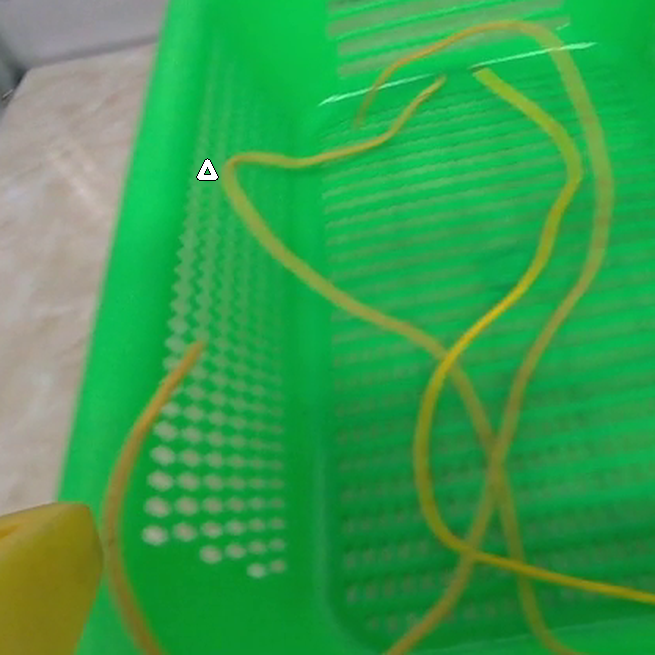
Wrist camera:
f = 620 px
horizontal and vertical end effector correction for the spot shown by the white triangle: 3.1 in to the left and 0.6 in up
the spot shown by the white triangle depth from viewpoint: 9.6 in
